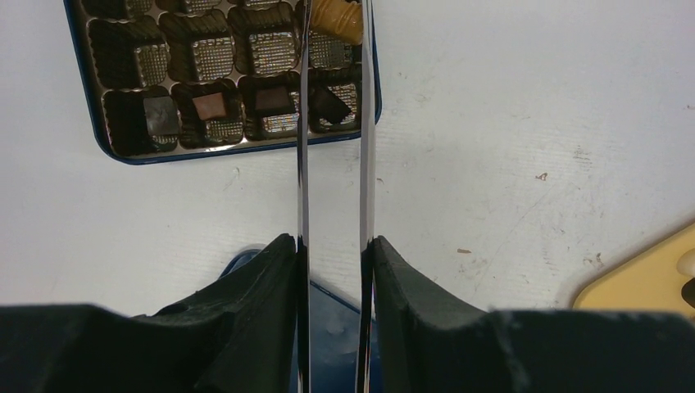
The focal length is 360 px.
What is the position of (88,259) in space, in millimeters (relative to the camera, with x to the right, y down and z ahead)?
(-212, 49, 289)

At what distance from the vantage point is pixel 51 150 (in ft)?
0.901

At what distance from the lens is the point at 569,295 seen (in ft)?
1.053

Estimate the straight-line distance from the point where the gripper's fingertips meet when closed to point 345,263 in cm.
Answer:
15.8

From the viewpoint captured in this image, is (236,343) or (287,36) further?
(287,36)

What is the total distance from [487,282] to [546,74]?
0.182 meters

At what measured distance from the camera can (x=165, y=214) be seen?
0.288 metres

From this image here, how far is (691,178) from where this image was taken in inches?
12.25

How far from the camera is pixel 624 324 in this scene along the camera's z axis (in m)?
0.032

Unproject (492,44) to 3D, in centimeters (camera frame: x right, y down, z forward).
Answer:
(11.8, -12.6, 28.3)

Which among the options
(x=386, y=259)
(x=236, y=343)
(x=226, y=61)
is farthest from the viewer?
(x=226, y=61)

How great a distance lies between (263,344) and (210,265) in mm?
230

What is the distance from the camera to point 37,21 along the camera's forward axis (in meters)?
0.261

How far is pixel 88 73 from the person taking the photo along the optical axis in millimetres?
216

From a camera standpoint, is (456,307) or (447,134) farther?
(447,134)

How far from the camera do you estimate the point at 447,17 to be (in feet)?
0.912

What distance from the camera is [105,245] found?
288 millimetres

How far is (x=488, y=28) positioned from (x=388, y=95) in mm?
97

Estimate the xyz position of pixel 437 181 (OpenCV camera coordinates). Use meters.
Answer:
(0.077, -0.016, 0.297)

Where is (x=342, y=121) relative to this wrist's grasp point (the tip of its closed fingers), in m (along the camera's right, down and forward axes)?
(0.003, -0.074, 0.105)

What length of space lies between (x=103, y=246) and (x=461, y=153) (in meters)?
0.305

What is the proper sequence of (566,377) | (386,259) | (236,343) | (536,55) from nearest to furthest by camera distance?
(566,377)
(236,343)
(386,259)
(536,55)

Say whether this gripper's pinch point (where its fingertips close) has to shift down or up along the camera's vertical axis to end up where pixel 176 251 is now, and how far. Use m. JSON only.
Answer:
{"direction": "down", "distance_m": 0.025}

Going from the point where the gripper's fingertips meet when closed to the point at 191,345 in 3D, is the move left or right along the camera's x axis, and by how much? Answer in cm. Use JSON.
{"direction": "left", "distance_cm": 1.6}

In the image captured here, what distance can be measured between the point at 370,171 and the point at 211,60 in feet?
0.465

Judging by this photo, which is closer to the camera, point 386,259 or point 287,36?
point 386,259

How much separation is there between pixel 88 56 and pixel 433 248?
0.282 meters
